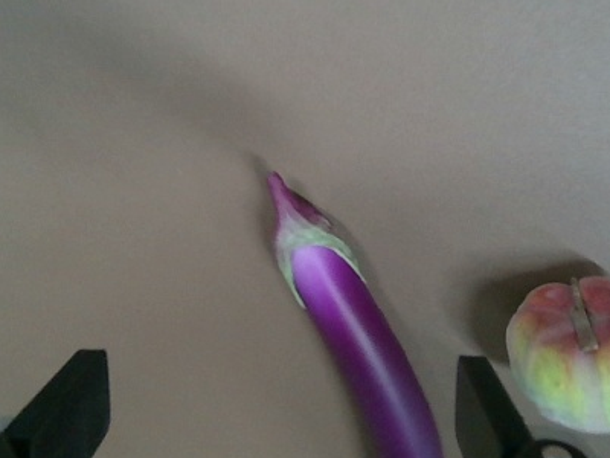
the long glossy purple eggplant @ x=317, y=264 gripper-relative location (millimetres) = right: 9 / up: 0 / forward: 134
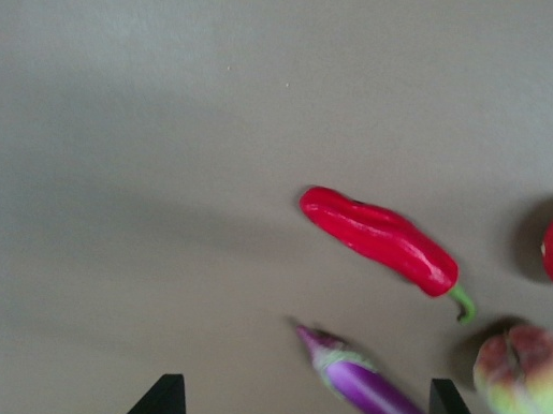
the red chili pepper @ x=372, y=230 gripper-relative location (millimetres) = right: 38 / up: 60 / forward: 150
